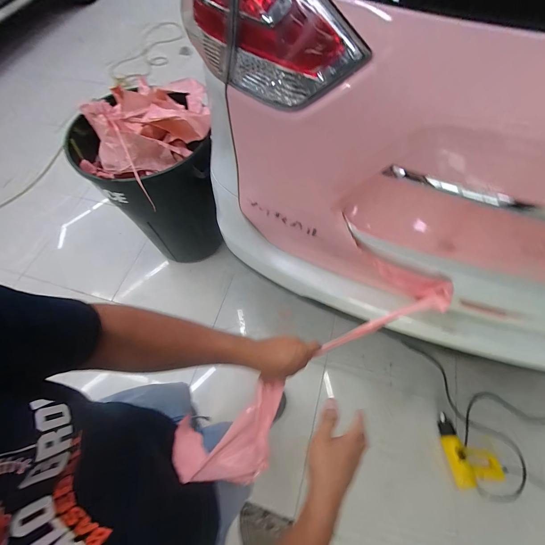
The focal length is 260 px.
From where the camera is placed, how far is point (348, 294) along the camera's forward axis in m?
0.753

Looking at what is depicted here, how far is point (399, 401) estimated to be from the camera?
1.192 m

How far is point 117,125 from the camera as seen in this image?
96.3 centimetres

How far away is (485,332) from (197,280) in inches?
53.10

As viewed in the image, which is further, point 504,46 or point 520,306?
point 520,306

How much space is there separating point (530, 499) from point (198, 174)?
1.847m

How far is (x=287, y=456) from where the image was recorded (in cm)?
111.9

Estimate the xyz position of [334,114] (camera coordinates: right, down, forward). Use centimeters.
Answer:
(9.5, -24.1, 40.0)

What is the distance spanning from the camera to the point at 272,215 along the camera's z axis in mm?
676

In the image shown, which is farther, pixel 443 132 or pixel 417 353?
pixel 417 353

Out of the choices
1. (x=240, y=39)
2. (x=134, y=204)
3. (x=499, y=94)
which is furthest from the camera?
(x=134, y=204)

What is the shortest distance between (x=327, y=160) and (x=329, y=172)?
29mm

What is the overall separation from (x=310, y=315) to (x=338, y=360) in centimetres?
27.2

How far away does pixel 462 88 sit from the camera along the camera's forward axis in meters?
0.321

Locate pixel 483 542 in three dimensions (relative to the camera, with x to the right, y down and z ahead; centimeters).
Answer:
(82.8, 106.1, 102.9)

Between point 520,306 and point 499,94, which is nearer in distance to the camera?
point 499,94

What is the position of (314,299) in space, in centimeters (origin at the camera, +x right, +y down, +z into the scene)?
(13.5, 8.6, 83.6)

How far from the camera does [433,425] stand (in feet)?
3.646

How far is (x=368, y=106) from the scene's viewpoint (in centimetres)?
38.1

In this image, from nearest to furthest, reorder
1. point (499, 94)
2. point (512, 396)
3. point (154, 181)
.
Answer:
1. point (499, 94)
2. point (154, 181)
3. point (512, 396)

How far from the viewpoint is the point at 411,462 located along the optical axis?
1.059 meters

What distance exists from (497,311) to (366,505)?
0.918 metres

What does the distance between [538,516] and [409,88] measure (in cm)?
162.9
